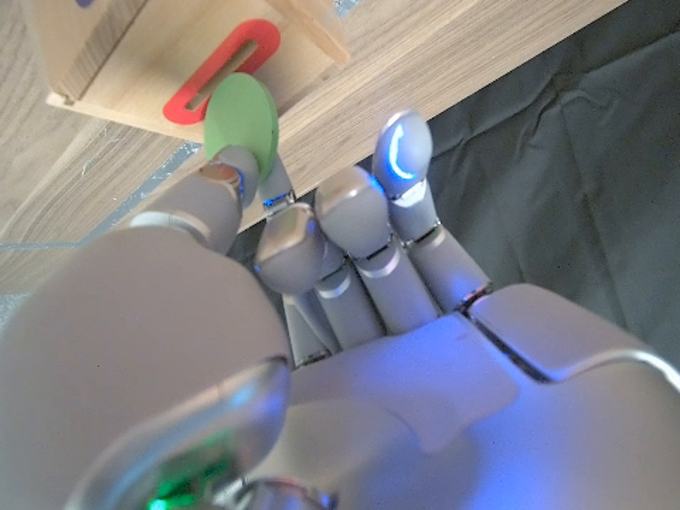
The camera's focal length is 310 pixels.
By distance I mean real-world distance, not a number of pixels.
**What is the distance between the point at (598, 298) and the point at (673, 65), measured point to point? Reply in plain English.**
I get 25.5 centimetres.

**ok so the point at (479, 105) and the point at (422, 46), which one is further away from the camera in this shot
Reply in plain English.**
It would be the point at (479, 105).

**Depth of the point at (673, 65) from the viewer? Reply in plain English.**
That's 33.8 centimetres.

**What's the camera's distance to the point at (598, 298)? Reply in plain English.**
38.8 centimetres.

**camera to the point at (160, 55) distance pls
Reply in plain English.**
Close to 12.2 centimetres.

